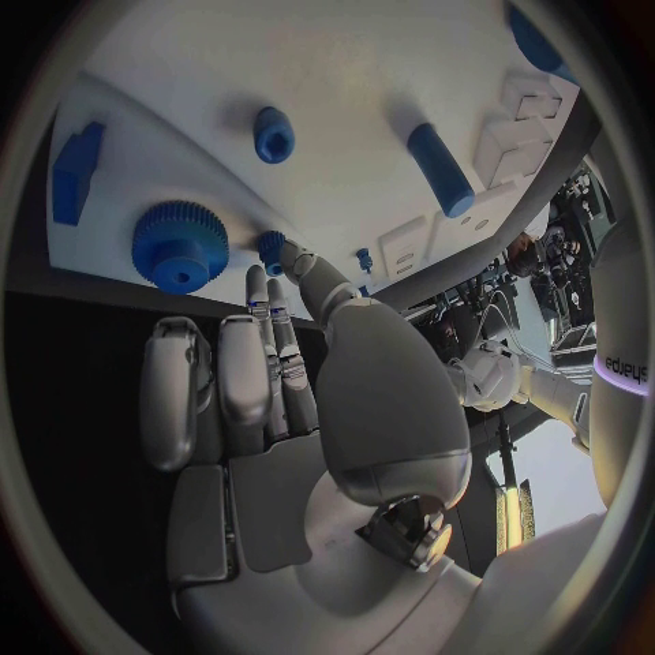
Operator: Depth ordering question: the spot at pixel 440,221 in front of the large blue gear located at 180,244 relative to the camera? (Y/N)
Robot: N
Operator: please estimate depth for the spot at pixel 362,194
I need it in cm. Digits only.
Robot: 10.5
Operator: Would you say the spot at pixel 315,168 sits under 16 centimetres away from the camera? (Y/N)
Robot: Y
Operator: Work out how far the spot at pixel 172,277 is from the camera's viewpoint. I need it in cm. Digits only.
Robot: 8.4
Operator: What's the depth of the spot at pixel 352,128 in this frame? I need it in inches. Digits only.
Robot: 2.4
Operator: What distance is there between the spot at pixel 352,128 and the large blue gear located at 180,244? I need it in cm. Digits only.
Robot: 9.5
